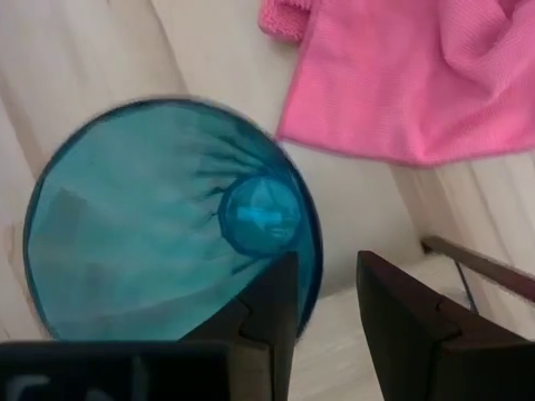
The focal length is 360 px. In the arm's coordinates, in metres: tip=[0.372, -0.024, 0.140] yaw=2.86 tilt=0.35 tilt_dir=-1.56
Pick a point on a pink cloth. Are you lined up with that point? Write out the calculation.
Pink cloth: pixel (438, 81)
Spot straight below the gripper: (335, 225)
Gap right in the picture ≈ 0.066 m
Gap up in the picture ≈ 0.095 m
Picture right, in the arm's axes = (cos(yaw), sin(yaw)) = (cos(2.86), sin(2.86)) = (-0.961, 0.278)
Picture up, in the arm's axes = (-sin(yaw), cos(yaw)) = (-0.278, -0.961)
Move = gap right · picture right + gap up · picture up = 0.066 · (-0.961, 0.278) + 0.095 · (-0.278, -0.961) = (-0.090, -0.073) m
New position = tip + move = (0.372, -0.024) + (-0.090, -0.073) = (0.282, -0.097) m
Length of the move = √((-0.090)² + (-0.073)²) = 0.116 m
Lined up (within 0.02 m)? 0.116 ≥ 0.02, so no
